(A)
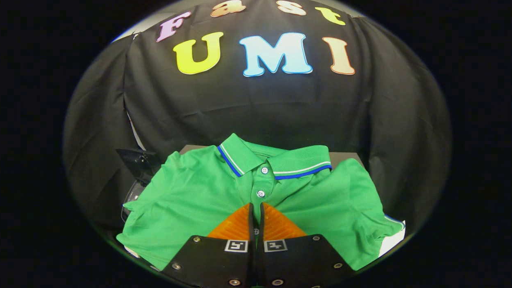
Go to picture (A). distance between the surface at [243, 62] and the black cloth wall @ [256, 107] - 30.6 centimeters
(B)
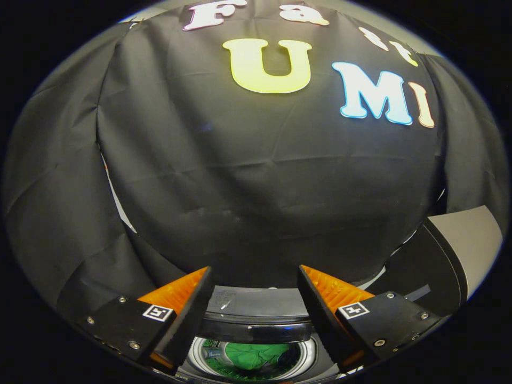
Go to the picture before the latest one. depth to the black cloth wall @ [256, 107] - 71.3 centimeters
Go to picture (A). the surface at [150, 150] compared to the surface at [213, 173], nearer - the surface at [213, 173]
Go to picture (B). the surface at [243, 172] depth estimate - 57.2 centimeters
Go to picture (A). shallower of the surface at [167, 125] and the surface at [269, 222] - the surface at [269, 222]
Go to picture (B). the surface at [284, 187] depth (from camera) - 61.0 centimeters
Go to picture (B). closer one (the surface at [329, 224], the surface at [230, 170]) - the surface at [230, 170]
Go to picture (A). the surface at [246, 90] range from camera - 66.6 centimeters
